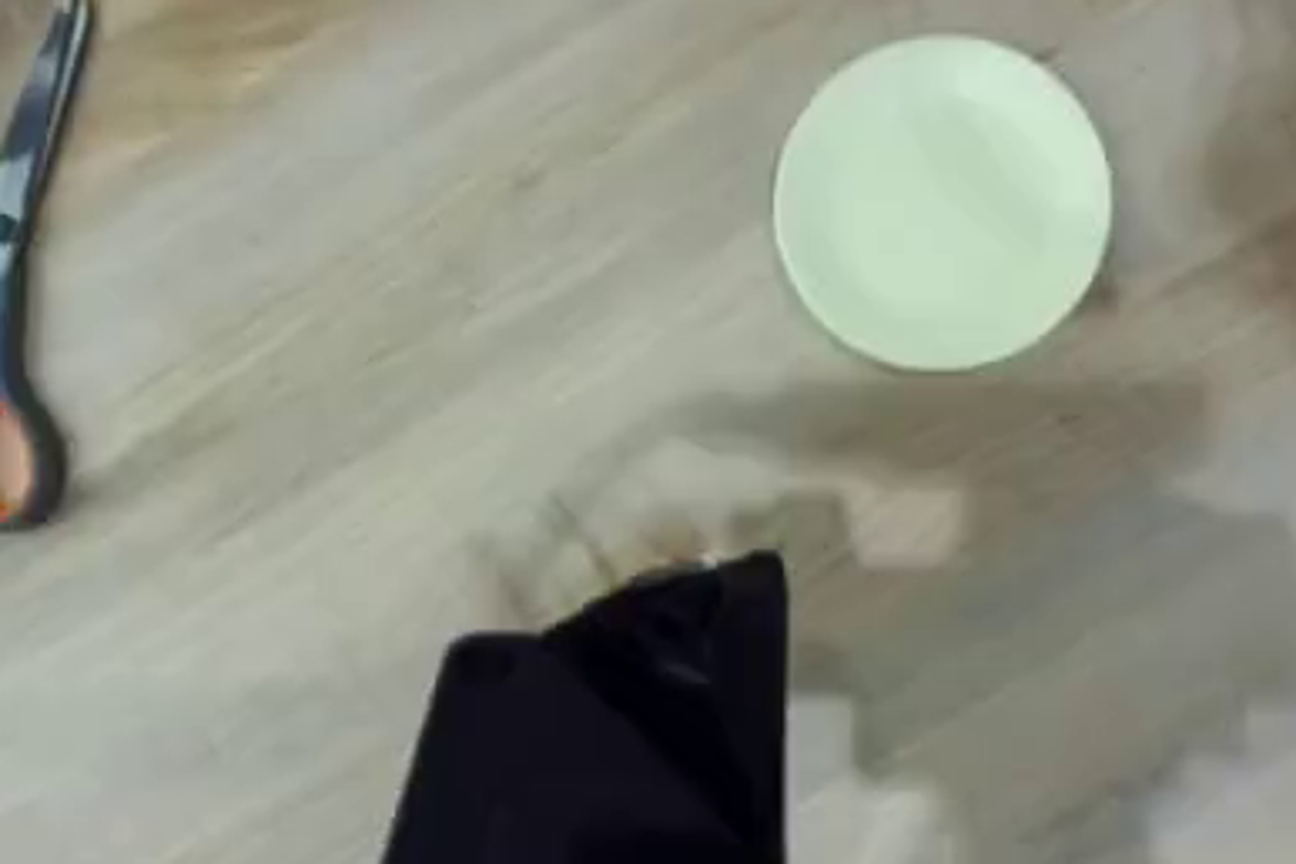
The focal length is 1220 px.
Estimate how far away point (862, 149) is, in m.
0.42
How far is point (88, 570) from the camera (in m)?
0.44
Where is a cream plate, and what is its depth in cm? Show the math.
Position in the image: (946, 205)
Endpoints: (771, 202), (1113, 202)
Apparent span = 1113 − 771 = 342 px
Physical span ≈ 11.7 cm
Distance = focal length × physical span / apparent span = 1220 × 11.7 / 342 = 41.7 cm
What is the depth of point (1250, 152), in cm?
41.9
